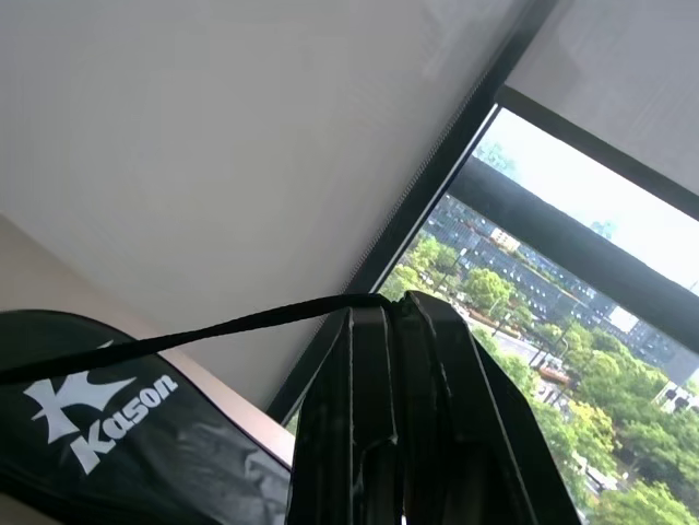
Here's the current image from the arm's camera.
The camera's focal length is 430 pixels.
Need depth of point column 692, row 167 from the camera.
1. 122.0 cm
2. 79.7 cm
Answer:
2.
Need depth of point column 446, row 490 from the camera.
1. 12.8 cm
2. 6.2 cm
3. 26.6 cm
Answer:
2.
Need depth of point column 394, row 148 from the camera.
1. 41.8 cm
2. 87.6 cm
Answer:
2.
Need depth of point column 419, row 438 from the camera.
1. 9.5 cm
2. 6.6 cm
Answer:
2.
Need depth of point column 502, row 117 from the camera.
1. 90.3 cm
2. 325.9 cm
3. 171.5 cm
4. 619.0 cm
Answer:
1.
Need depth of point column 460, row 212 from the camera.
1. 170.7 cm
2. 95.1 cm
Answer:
2.
